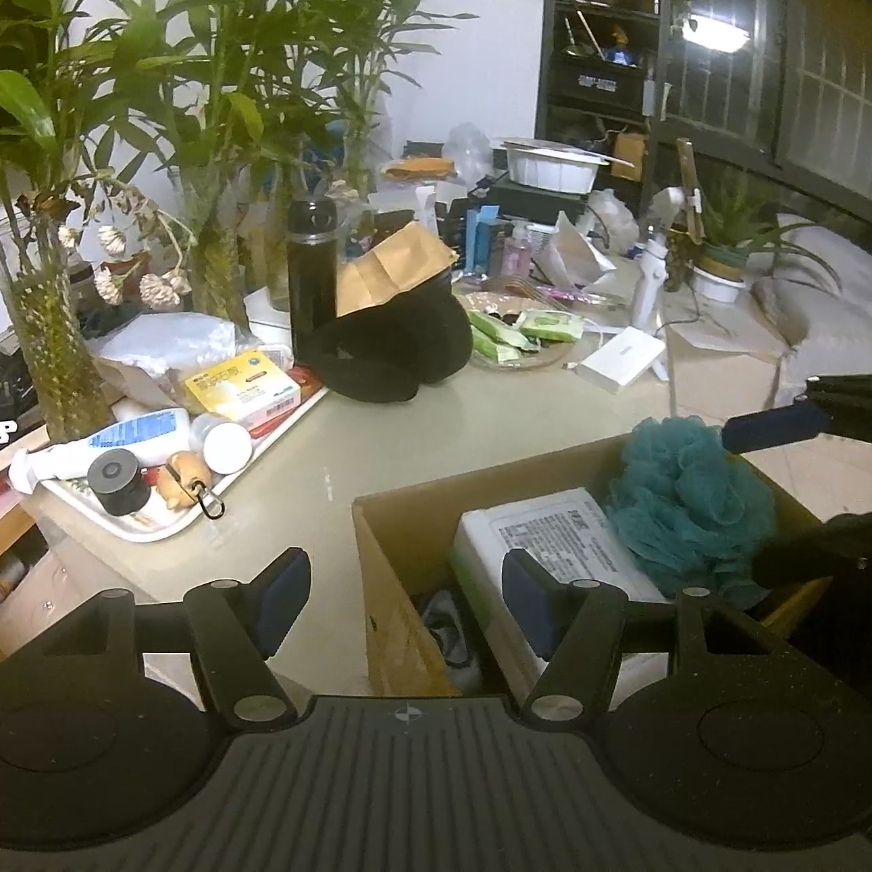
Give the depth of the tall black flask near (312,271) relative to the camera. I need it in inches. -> About 22.4 in.
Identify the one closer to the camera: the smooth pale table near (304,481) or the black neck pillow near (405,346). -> Looks like the smooth pale table.
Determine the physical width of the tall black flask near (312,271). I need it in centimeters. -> Just about 5.7 cm.
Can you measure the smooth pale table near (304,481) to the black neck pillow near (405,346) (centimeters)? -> 21.6 cm
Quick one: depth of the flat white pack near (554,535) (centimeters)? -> Looks like 24.9 cm.
